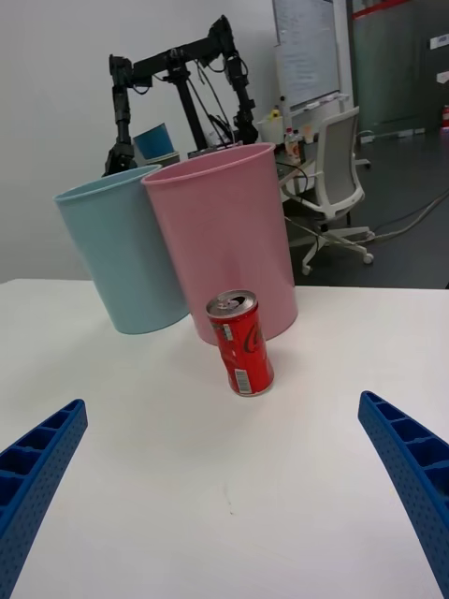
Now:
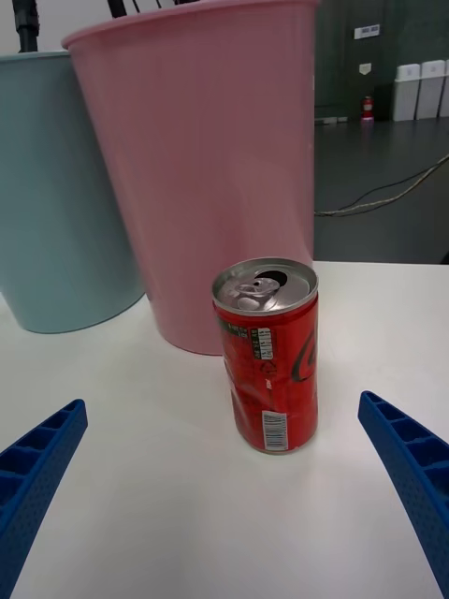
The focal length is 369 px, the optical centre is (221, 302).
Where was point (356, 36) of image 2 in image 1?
[433, 46]
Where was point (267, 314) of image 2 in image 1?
[226, 317]
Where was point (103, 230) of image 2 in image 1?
[164, 270]
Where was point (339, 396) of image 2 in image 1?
[291, 369]
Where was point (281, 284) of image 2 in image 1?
[240, 303]
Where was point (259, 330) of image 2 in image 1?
[224, 325]
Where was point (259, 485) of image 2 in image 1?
[234, 409]
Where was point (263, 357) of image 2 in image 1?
[228, 339]
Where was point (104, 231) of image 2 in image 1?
[165, 270]
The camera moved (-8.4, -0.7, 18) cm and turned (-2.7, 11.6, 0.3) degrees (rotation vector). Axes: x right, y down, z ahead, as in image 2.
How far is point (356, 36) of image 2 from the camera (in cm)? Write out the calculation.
In image 1: (433, 46)
Lens distortion: small
Without the rotation = (433, 46) rotated by (2.7, -11.6, -0.3) degrees = (347, 43)
Shift in x = 347 − 356 = -9 px, too small to triangulate
Depth ≈ 546.1 cm
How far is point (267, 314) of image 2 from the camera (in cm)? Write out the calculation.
In image 1: (226, 317)
Lens distortion: small
Without the rotation = (226, 317) rotated by (2.7, -11.6, -0.3) degrees = (150, 300)
Shift in x = 150 − 267 = -117 px
Pixels from centre = 150 − 221 = -71 px
Depth = (focal length × move right − pixels from centre × move ahead) ÷ shift = (369 × (-8.4) − (-71) × 18) ÷ (-117) = (-3099.6 − (-1278)) ÷ (-117) = -1821.6 ÷ (-117) = 15.6 cm
